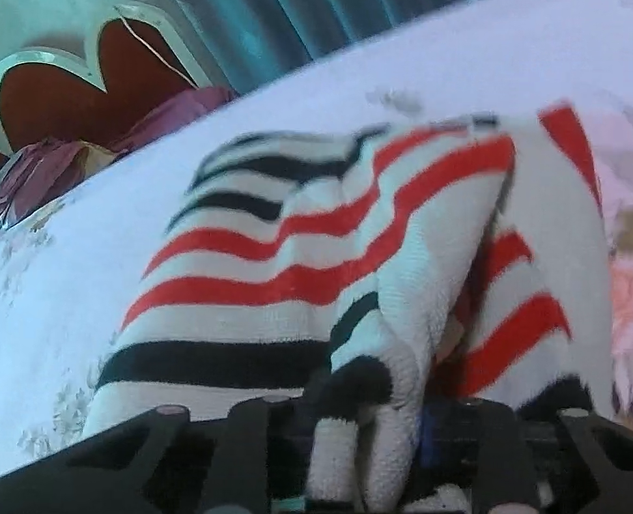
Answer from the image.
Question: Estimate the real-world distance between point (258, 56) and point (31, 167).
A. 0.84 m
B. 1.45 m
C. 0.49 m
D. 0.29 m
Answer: A

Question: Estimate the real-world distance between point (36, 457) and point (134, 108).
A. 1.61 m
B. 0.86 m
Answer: A

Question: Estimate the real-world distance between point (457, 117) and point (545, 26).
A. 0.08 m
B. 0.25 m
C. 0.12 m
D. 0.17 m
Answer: C

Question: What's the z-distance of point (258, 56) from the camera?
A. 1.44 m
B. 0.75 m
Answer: A

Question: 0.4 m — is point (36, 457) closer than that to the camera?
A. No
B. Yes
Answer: B

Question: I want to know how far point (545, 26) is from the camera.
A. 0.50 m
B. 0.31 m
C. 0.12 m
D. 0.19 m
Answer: B

